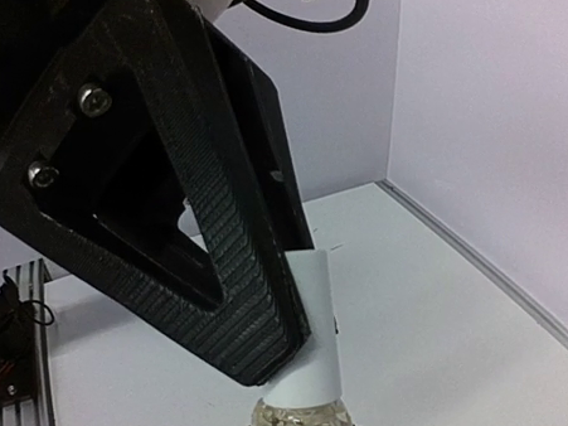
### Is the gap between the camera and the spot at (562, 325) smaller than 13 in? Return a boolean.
false

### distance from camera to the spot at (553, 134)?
around 54.2 cm

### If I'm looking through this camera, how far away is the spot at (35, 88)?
around 8.3 cm

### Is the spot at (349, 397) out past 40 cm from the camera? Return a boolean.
true

